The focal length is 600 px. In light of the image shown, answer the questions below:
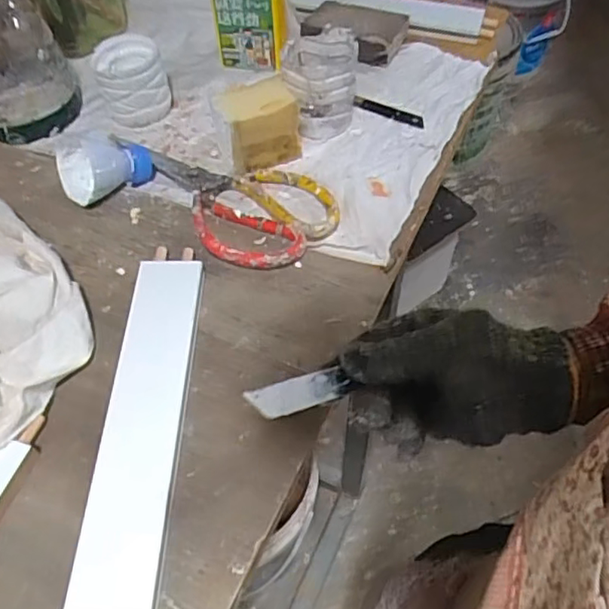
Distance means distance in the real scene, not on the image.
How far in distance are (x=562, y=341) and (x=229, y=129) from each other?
11.82 inches

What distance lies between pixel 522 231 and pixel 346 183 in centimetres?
121.1

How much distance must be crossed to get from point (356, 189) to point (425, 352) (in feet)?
0.72

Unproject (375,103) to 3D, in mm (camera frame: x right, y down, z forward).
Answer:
(70, -196, 583)

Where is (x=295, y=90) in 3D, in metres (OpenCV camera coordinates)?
(-0.008, -0.185, 0.516)

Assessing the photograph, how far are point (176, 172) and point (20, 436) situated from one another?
0.25 meters

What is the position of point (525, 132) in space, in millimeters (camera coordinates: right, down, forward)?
(660, -514, 1781)

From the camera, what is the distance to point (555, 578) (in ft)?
0.81

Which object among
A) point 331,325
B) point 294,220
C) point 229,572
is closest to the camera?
point 229,572

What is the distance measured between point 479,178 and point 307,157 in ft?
4.14

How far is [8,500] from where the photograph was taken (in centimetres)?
35.6

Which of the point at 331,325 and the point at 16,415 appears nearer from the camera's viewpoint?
the point at 16,415

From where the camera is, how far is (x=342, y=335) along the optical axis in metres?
0.42

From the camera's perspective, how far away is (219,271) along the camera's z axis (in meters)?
0.46

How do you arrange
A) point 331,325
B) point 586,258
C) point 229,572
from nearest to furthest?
point 229,572 < point 331,325 < point 586,258

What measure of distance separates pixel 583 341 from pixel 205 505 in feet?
0.79

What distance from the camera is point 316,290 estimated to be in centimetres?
44.6

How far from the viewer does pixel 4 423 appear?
1.169 feet

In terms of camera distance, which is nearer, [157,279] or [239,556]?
[239,556]

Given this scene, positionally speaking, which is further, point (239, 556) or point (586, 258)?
point (586, 258)

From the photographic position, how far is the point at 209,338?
42.2cm

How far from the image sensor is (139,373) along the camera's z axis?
15.87 inches

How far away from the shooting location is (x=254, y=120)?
485mm
